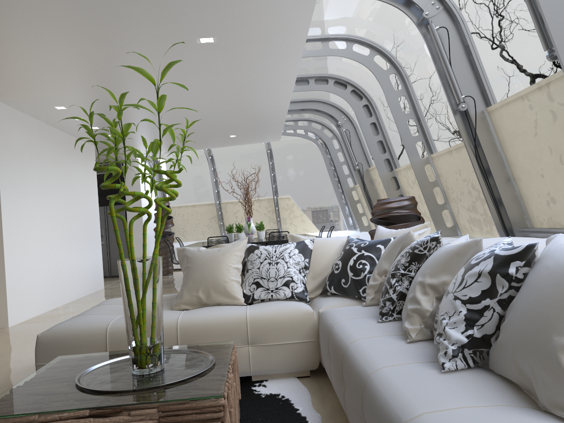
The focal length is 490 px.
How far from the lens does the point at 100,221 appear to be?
1226cm

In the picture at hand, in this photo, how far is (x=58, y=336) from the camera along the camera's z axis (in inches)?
125

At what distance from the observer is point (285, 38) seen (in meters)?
4.92

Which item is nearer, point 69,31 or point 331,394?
point 331,394

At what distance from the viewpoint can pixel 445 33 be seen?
432 cm

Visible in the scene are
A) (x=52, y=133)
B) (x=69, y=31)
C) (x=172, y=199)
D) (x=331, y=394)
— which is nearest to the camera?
(x=172, y=199)

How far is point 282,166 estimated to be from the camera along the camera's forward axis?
12.4m

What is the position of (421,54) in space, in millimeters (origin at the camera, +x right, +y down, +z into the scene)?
(1505, -1696, 5267)

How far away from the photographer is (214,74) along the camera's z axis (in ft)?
19.3

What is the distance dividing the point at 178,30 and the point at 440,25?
236 cm

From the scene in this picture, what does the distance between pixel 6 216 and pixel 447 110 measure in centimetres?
554

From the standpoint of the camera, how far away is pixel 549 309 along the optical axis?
4.59 ft

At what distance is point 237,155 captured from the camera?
12500mm

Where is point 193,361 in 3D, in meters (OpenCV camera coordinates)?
(-0.43, 0.72, 2.34)

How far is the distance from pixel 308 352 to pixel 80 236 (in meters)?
6.84

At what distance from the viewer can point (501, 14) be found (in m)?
3.73

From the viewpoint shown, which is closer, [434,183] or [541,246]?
[541,246]

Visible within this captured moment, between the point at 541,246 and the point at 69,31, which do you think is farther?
the point at 69,31

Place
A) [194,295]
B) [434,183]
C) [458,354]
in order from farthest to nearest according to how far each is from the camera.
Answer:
[434,183] > [194,295] > [458,354]

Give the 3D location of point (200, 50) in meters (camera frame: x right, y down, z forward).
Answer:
(-0.84, -1.67, 5.08)

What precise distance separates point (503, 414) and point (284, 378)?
2.10 meters

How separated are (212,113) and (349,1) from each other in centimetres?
349

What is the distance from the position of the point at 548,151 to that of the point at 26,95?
5.89 metres
